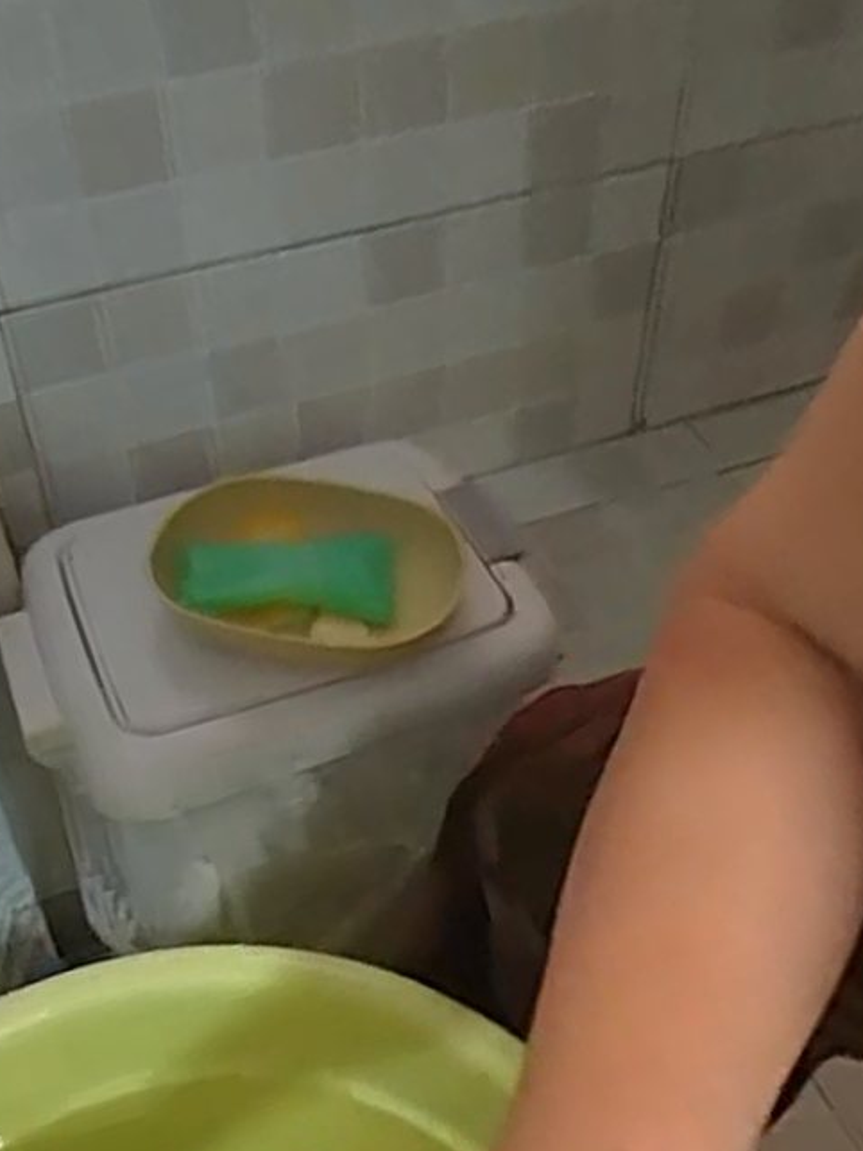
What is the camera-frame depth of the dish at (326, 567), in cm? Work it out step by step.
Opposite edges: (154, 543), (461, 601)
True size across the view ≈ 15.4 cm
Apparent size = √((461 − 154)² + (601 − 543)²) = 312 px
Focal length ≈ 1210 px
Depth = focal length × true size / apparent size = 1210 × 15.4 / 312 = 59.7 cm
